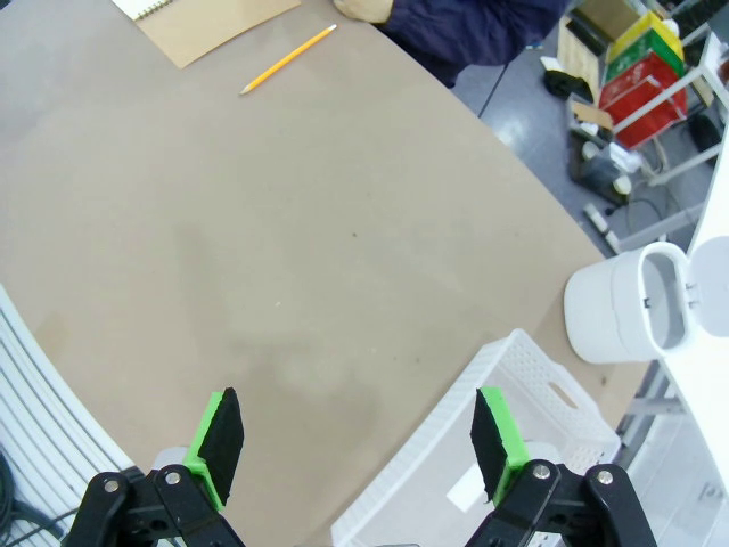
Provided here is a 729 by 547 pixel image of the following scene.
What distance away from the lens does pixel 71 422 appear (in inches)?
17.47

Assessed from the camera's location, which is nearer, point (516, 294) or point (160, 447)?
point (160, 447)

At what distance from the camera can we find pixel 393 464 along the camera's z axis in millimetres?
396

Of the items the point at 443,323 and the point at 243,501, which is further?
the point at 443,323

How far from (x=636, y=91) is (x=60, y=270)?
83.81 inches

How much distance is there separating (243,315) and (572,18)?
260.6 centimetres

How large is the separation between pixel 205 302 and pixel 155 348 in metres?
0.071

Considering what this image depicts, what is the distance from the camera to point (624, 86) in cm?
156.7

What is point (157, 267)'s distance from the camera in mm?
394

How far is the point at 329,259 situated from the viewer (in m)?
0.439

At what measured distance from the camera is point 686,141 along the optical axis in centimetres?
197.2

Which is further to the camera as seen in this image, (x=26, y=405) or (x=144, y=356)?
(x=26, y=405)

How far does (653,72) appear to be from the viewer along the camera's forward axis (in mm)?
1410

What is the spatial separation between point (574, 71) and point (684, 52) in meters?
0.995

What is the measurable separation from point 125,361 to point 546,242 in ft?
1.712

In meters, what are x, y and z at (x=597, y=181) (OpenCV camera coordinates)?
(1.043, -0.452, 1.634)

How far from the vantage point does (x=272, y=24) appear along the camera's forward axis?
48.4 centimetres

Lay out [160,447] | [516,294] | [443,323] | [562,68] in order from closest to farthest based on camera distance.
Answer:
[160,447]
[443,323]
[516,294]
[562,68]

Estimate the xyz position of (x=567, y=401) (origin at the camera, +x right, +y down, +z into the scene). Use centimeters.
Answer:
(24.2, 14.4, 44.4)

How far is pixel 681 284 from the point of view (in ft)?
1.338

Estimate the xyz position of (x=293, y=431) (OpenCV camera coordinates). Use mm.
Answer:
(-73, 150, 395)

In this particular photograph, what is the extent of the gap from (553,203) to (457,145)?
0.158 metres

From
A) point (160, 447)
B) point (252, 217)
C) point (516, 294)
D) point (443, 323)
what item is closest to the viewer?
point (160, 447)
